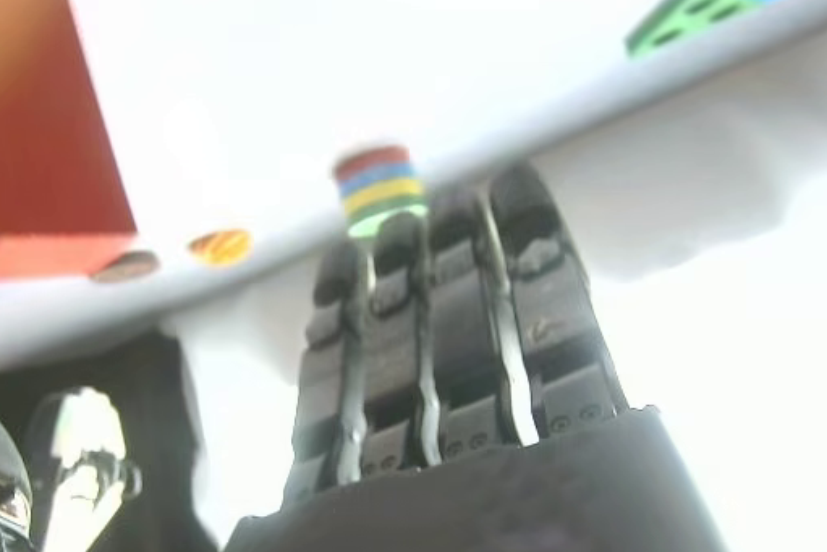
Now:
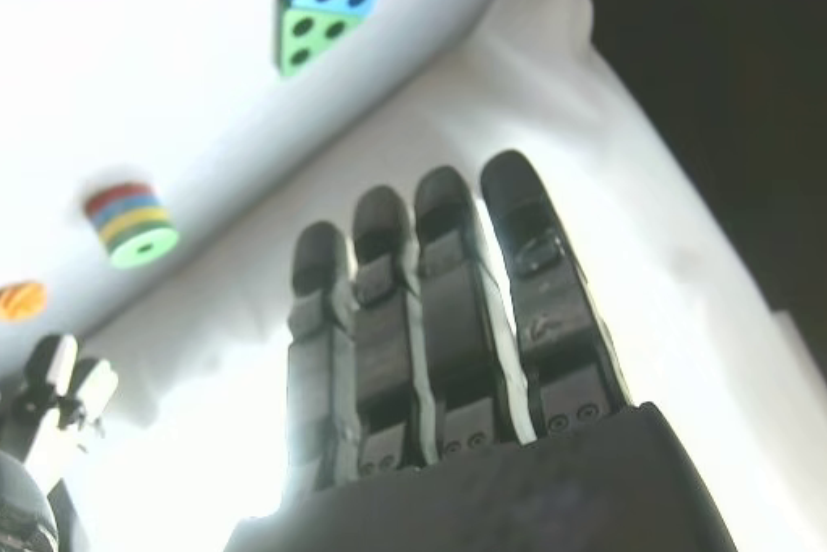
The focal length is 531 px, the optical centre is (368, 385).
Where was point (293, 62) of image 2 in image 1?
[655, 42]
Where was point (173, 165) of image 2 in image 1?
[445, 135]
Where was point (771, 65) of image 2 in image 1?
out of view
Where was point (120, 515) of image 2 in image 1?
[249, 468]
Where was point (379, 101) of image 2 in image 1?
[674, 91]
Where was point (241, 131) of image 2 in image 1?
[531, 107]
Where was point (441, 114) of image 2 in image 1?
[752, 122]
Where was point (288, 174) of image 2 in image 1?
[532, 154]
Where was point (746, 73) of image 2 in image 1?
out of view
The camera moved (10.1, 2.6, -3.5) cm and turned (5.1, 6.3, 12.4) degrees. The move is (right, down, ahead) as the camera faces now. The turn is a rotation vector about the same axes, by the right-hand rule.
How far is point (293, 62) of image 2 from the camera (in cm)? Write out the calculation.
Match in image 1: (655, 42)
Lens distortion: small
Without the rotation = (655, 42) rotated by (-5.1, -6.3, -12.4) degrees = (505, 76)
Shift in x = 505 - 293 = 212 px
Pixels from centre = 505 - 368 = 137 px
Depth = (focal length * move right - pixels from centre * move ahead) / shift = (531 * 10.1 - 137 * (-3.5)) / 212 = (5363.1 - (-479.5)) / 212 = 5842.6 / 212 = 27.6 cm
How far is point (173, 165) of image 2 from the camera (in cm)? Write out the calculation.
Match in image 1: (445, 135)
Lens distortion: small
Without the rotation = (445, 135) rotated by (-5.1, -6.3, -12.4) degrees = (337, 187)
Shift in x = 337 - 173 = 164 px
Pixels from centre = 337 - 368 = -31 px
Depth = (focal length * move right - pixels from centre * move ahead) / shift = (531 * 10.1 - (-31) * (-3.5)) / 164 = (5363.1 - 108.5) / 164 = 5254.6 / 164 = 32.0 cm
